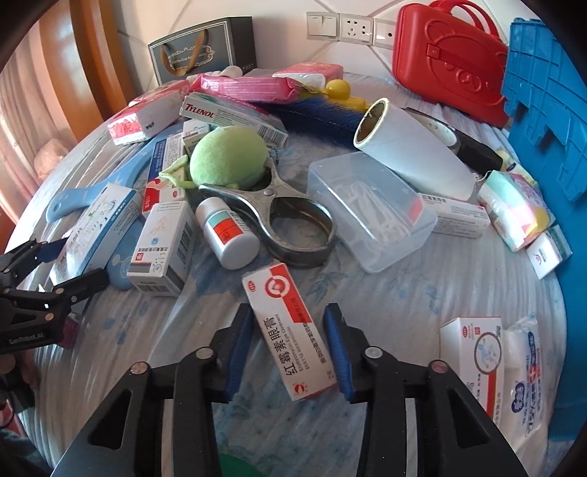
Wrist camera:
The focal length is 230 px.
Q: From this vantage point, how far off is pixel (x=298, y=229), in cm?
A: Somewhere near 15.2 centimeters.
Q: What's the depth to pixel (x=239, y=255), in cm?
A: Somewhere near 13.2 centimeters.
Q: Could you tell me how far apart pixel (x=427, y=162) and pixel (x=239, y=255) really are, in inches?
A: ~5.7 inches
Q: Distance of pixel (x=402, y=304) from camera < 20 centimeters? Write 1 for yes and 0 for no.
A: 1
